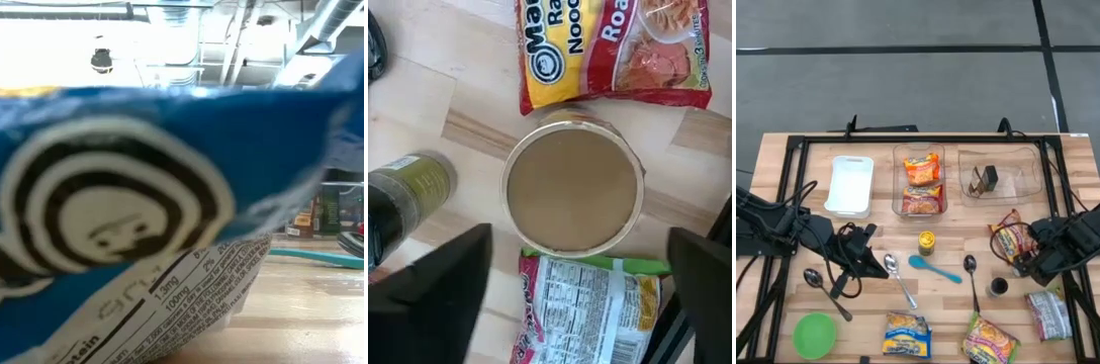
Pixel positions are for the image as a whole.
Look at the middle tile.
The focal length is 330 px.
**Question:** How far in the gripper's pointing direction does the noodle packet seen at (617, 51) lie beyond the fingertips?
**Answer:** 0.10 m

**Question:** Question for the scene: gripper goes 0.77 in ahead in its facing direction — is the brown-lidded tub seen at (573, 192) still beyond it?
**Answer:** Yes

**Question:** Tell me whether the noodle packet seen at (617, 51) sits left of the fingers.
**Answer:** No

